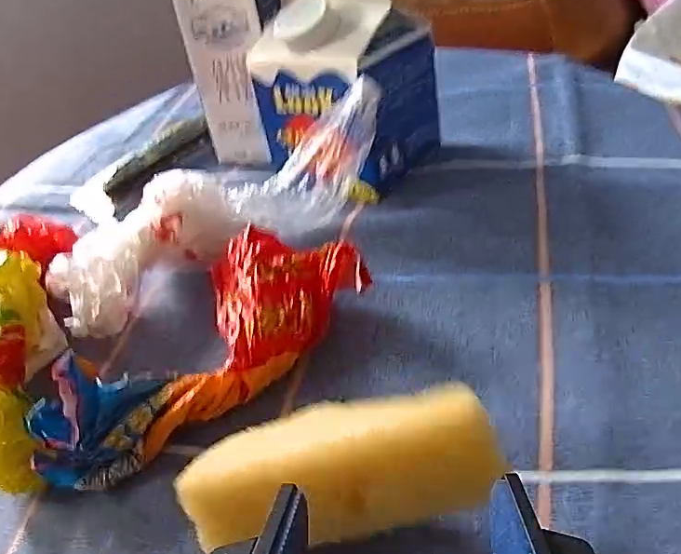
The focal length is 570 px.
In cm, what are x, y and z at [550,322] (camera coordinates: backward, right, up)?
(-20.5, 7.9, -1.6)

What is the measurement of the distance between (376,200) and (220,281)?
9.4 centimetres

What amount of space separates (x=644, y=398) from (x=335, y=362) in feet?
0.367

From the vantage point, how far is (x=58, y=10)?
1360 mm

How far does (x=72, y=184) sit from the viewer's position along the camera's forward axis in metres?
0.379

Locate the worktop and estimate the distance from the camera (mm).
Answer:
(679, 346), 181 mm

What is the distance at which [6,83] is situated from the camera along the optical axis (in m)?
1.275

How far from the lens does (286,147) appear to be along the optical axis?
0.311 meters

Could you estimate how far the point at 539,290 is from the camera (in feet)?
0.720

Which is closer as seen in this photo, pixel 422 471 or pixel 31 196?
pixel 422 471

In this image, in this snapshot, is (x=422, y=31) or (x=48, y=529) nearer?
(x=48, y=529)

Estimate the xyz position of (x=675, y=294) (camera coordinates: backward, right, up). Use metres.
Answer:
(-0.200, 0.132, -0.004)

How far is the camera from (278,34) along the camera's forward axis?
261mm

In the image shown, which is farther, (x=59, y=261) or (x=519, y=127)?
(x=519, y=127)

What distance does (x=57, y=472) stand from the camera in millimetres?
178

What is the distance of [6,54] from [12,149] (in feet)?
0.856

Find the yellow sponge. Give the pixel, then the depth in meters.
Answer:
(344, 462), 0.136 meters

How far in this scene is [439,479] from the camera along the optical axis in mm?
135

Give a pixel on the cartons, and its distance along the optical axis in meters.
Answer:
[306,76], 0.272 meters

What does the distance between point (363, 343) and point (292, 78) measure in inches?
5.59
